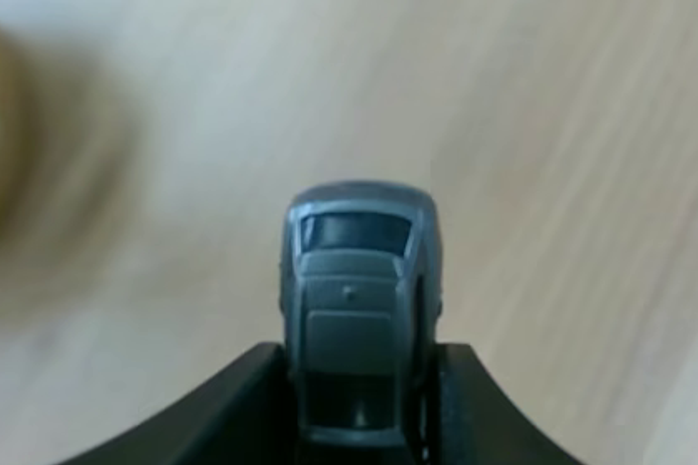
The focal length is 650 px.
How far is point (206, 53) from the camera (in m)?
0.278
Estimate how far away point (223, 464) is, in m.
0.084
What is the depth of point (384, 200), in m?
0.107
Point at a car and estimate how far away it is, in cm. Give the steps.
Location: (361, 239)
Edge pixels: (288, 367), (431, 367)
Size in the image = 431 - 288 = 143 px
Actual size ≈ 2.4 cm
Distance = focal length · actual size / size in the image = 650 · 2.4 / 143 = 10.9 cm
